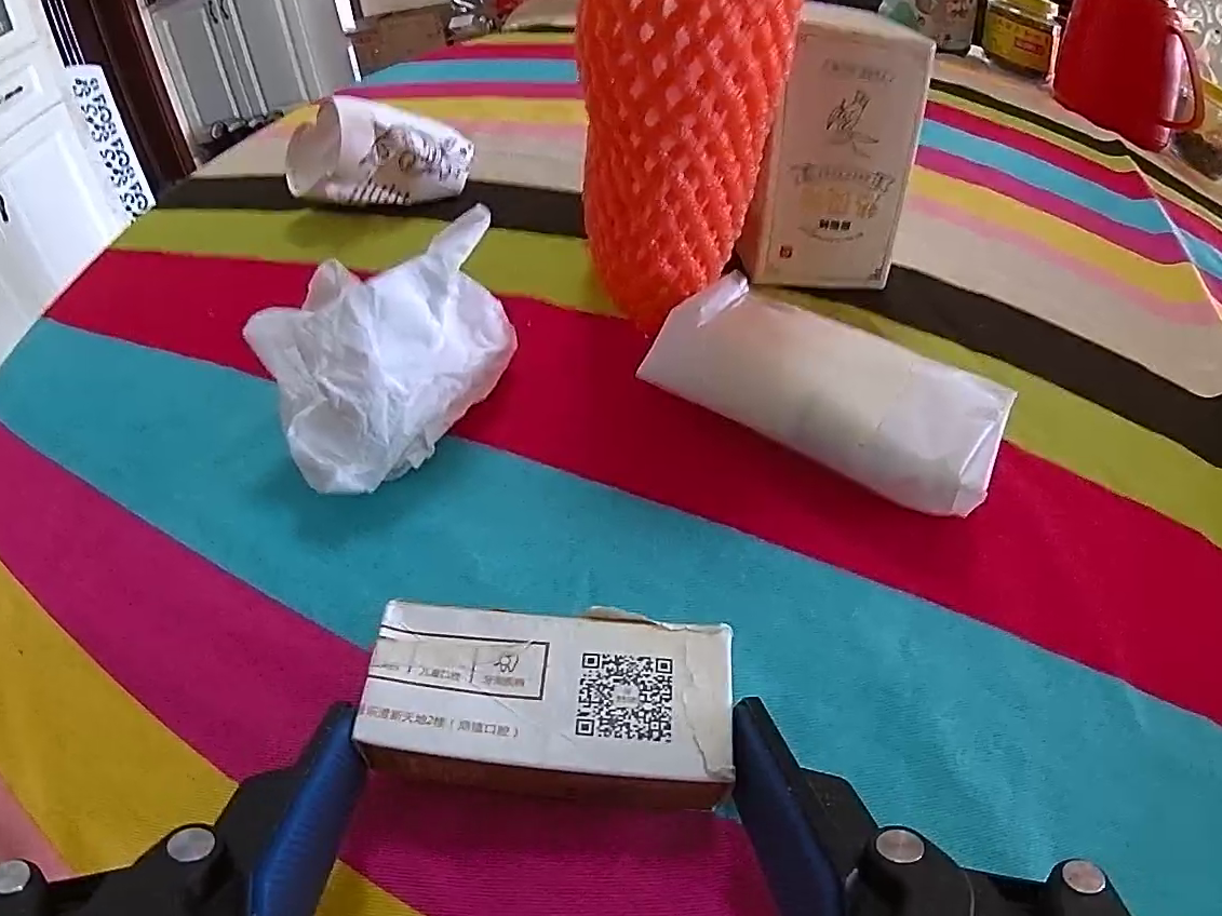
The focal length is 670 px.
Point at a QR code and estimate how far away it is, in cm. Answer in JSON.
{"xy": [625, 699], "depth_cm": 11.3}
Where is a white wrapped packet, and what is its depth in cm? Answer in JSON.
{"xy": [832, 403], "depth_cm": 14.7}
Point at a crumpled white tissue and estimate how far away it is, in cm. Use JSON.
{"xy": [379, 378], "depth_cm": 14.8}
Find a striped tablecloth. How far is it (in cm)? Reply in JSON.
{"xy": [1028, 767], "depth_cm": 11.1}
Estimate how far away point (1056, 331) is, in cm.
19.3
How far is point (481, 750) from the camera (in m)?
0.108
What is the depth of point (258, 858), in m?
0.072
